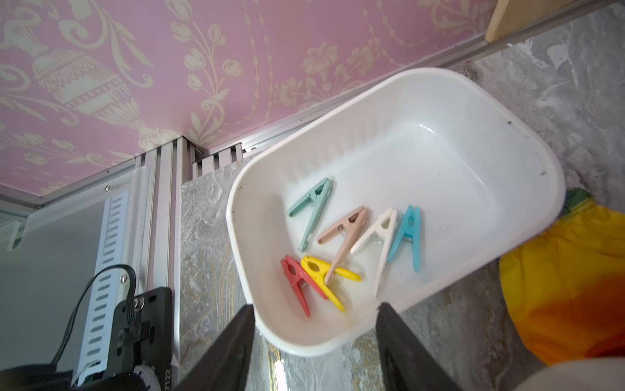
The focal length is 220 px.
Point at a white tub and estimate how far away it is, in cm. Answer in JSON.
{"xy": [439, 162], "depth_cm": 23.4}
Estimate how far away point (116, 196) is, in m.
0.341
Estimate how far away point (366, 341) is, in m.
0.193
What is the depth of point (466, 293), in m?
0.190
